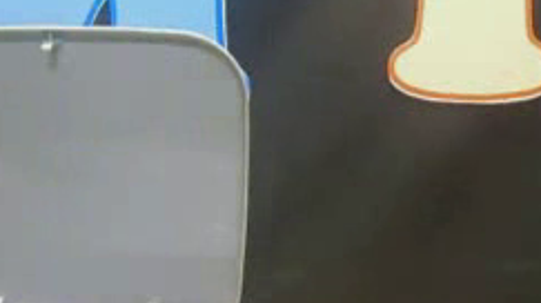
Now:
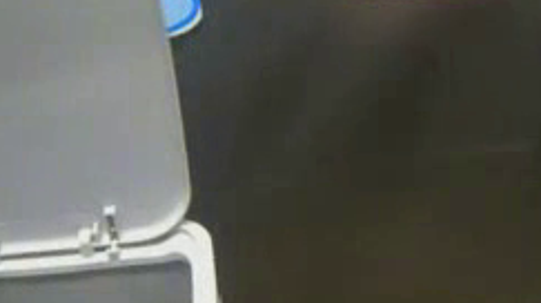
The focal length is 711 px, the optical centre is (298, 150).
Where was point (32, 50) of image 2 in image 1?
[102, 142]
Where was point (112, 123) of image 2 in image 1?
[171, 226]
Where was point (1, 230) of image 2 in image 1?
out of view
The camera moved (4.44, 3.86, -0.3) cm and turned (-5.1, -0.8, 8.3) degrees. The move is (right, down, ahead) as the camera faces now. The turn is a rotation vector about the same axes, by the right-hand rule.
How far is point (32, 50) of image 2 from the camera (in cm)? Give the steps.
Match in image 1: (102, 142)
Lens distortion: too large to triangulate
Estimated depth ~ 35.5 cm
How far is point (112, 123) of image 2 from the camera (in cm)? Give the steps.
Match in image 1: (171, 226)
Lens distortion: too large to triangulate
Estimated depth ~ 38.1 cm
